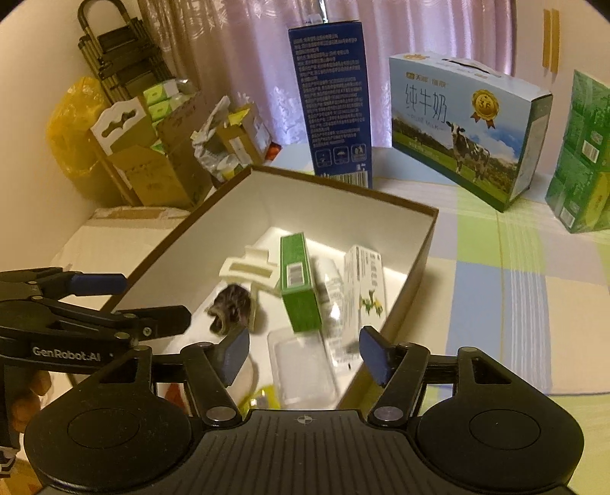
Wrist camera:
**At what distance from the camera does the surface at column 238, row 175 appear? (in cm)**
35.0 cm

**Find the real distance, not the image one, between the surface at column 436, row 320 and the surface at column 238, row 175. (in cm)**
30.2 cm

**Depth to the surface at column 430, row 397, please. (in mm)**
245 mm

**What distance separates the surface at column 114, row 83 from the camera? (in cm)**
103.3 cm

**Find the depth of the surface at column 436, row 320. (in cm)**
30.0 cm

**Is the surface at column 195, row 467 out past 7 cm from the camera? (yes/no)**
no

